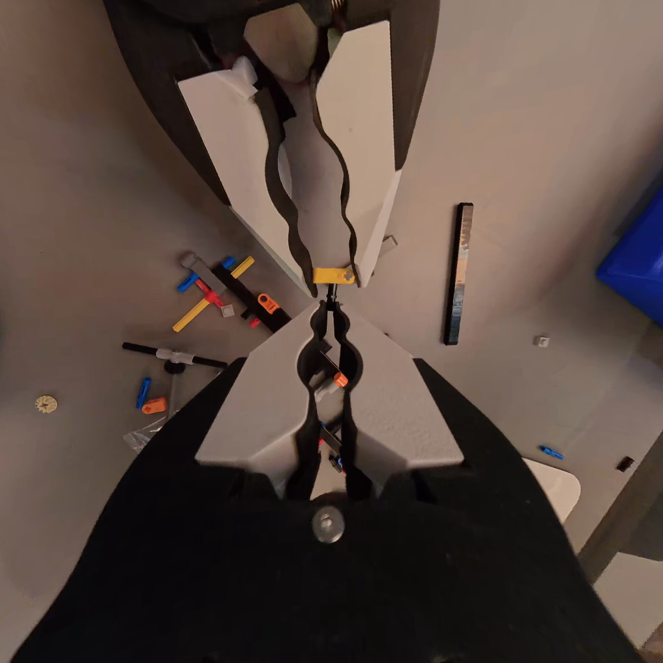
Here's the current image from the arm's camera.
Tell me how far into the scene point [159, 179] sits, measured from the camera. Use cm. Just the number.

17.4

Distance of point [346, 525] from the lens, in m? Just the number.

0.050

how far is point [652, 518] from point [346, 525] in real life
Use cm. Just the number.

45.1

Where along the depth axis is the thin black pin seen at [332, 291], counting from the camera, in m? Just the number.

0.148

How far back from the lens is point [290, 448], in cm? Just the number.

6.8

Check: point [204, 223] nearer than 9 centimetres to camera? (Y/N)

N.

